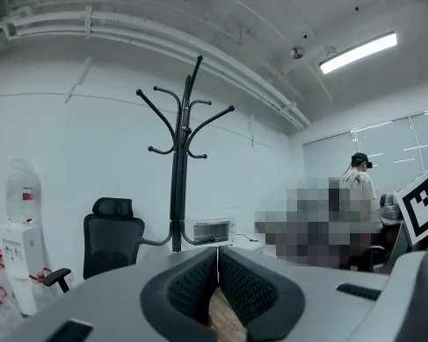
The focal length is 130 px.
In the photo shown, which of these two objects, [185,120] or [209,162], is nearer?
[185,120]

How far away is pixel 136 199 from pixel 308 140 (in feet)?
10.565

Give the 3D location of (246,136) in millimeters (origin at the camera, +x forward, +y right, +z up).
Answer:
(2104, 524, 569)

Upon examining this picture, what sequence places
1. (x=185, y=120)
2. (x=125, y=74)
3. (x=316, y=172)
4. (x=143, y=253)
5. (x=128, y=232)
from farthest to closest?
(x=316, y=172), (x=125, y=74), (x=143, y=253), (x=128, y=232), (x=185, y=120)

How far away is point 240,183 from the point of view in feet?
6.107

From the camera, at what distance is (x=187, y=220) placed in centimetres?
101.7

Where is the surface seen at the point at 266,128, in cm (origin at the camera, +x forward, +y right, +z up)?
(245.0, 101.9, 84.4)

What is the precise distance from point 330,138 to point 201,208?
2.745 m

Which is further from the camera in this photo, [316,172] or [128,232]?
[316,172]

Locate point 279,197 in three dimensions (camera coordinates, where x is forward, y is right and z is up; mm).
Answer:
(2261, 1198, -483)

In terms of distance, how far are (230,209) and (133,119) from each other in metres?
1.607

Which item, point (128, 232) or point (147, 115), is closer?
point (128, 232)

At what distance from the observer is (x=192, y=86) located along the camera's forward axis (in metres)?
0.526

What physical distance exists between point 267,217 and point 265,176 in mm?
683

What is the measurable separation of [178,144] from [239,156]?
5.058 feet

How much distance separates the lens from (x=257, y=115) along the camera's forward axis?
2.376 m

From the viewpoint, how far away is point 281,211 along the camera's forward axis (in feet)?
7.386

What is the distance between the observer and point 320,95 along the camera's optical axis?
2.306 metres

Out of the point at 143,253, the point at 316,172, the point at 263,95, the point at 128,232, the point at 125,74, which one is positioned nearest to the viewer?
the point at 128,232

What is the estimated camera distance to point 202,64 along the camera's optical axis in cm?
143.2

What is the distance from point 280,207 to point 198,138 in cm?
186.0

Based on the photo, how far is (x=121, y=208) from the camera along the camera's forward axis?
964 millimetres

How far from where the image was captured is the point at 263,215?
78.35 inches
